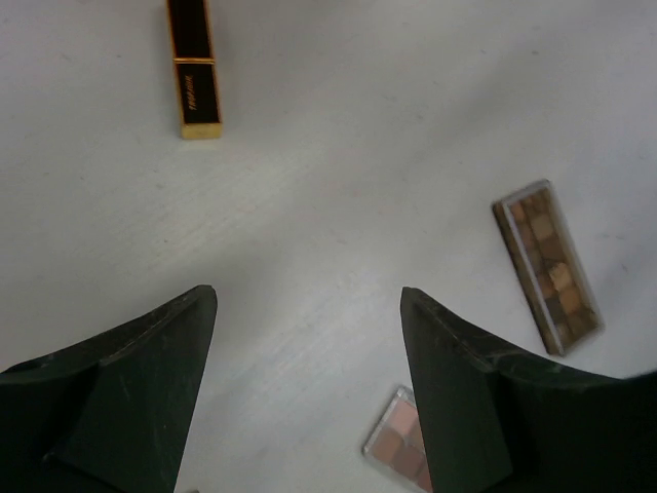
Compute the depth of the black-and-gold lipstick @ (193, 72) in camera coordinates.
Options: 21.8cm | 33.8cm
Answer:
21.8cm
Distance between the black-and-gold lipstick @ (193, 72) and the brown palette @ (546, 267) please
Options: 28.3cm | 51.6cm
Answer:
28.3cm
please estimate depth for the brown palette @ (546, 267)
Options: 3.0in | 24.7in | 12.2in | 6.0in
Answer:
12.2in
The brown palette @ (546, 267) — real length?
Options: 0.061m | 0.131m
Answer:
0.131m
